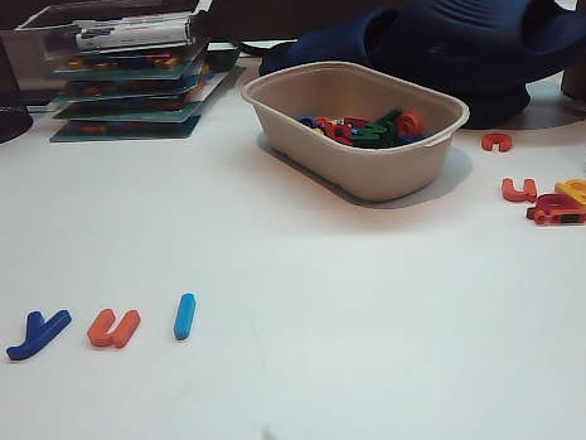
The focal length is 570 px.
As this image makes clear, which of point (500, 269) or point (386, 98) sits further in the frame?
point (386, 98)

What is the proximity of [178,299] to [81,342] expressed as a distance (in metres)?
0.055

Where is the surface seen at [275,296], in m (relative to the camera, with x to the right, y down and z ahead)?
(-0.010, 0.044, 0.328)

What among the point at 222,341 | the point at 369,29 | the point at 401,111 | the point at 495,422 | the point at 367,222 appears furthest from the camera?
the point at 369,29

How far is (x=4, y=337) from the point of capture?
1.063ft

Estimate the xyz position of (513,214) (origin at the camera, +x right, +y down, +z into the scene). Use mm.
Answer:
(147, -4, 372)

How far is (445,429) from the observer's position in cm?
24.0

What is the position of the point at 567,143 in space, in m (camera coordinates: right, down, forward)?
(0.221, -0.062, 0.450)

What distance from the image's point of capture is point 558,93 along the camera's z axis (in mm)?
536

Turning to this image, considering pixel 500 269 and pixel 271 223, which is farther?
pixel 271 223

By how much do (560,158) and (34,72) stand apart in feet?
1.624

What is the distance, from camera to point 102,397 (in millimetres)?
279

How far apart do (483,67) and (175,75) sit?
10.91 inches

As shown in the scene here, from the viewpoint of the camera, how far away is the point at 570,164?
42.2 cm

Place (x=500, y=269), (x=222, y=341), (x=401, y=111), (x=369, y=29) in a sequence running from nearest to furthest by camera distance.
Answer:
(x=222, y=341)
(x=500, y=269)
(x=401, y=111)
(x=369, y=29)

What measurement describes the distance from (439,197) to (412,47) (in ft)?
0.483

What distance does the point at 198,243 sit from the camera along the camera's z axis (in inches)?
15.01

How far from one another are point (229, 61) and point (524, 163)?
1.168 ft

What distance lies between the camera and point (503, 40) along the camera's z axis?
0.443m

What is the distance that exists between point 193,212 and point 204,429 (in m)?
0.191

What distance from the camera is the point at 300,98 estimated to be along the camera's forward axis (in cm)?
51.6

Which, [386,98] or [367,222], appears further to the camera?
[386,98]

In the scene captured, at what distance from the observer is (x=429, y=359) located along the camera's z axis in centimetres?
27.4
